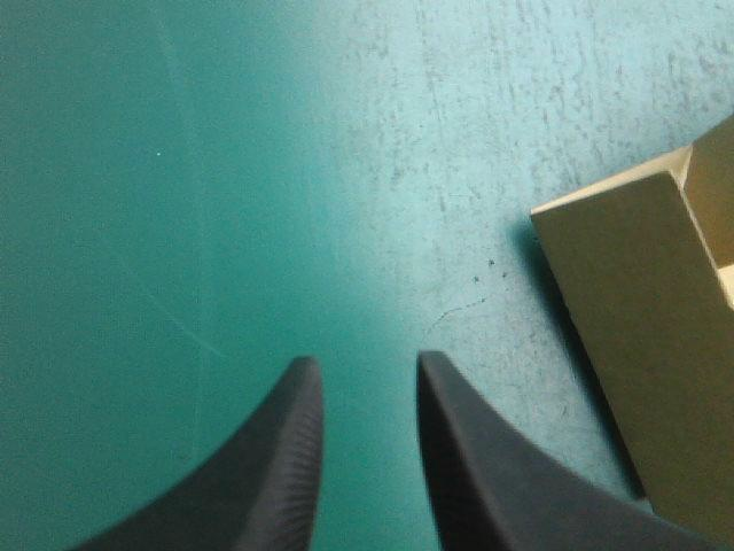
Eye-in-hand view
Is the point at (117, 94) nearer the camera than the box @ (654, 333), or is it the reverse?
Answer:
box @ (654, 333)
